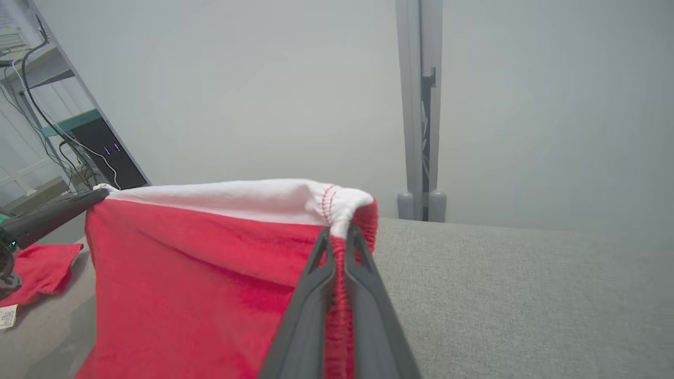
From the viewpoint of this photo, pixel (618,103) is 385mm away.
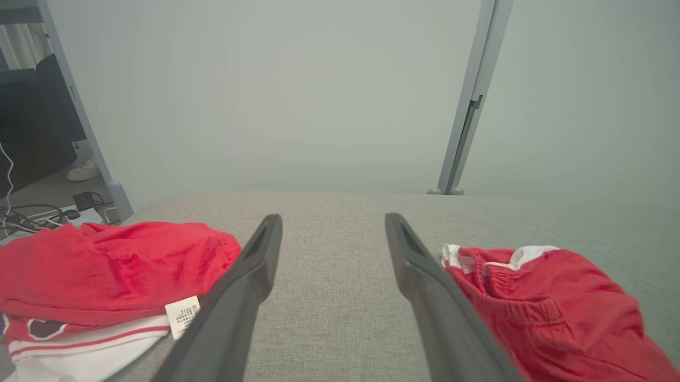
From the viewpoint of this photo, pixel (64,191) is 1158mm away.
